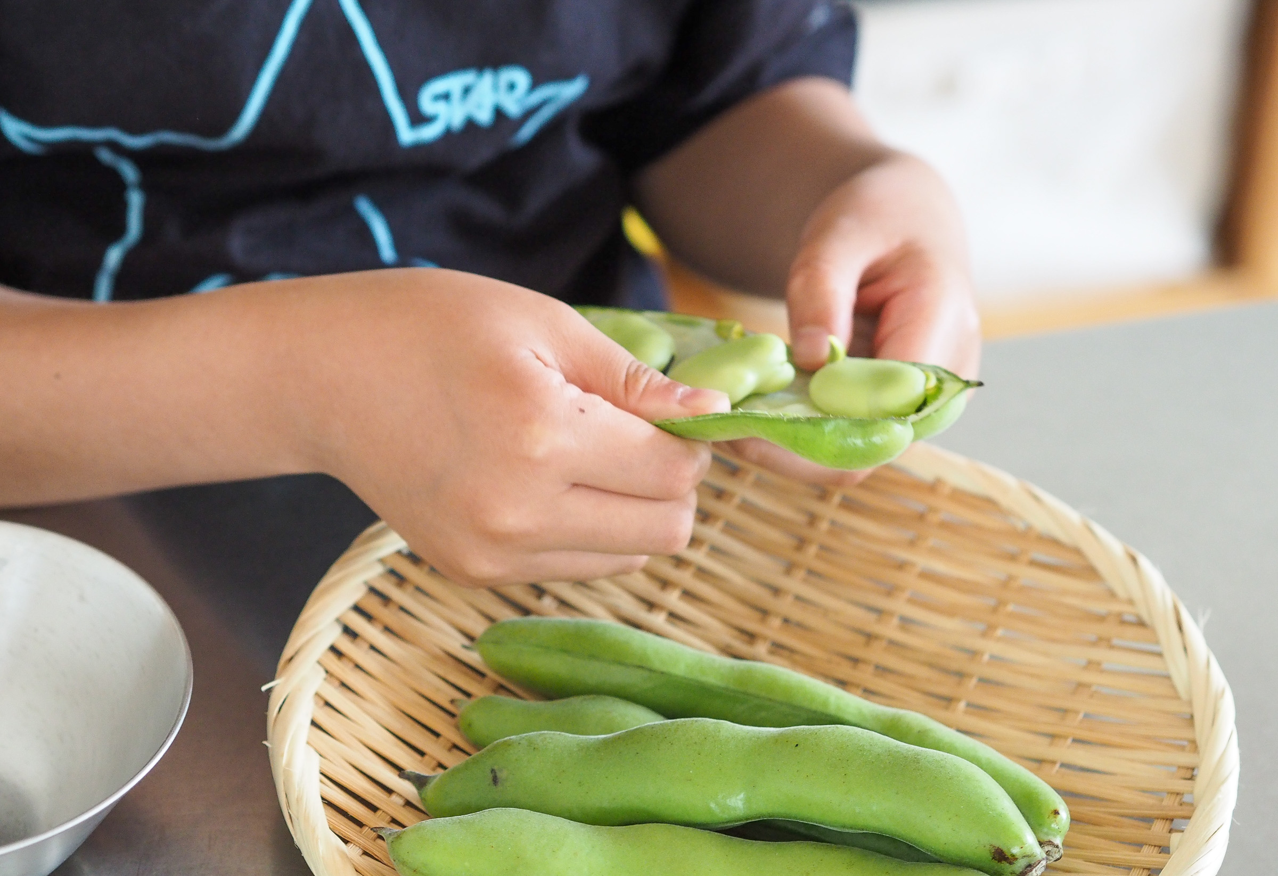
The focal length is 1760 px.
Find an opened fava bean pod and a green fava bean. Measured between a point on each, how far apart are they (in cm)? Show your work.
Opened fava bean pod: pixel (766, 395), depth ~ 50.3 cm
Green fava bean: pixel (736, 695), depth ~ 47.8 cm
Offset across the image ~ 8.3 cm
Depth offset = 50.3 - 47.8 = 2.5 cm
Total distance = sqrt(offset across the image**2 + depth offset**2) = sqrt(8.3**2 + 2.5**2) = 8.7 cm
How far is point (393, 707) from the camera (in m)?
0.484
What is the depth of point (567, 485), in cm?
46.7
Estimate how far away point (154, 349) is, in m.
0.495
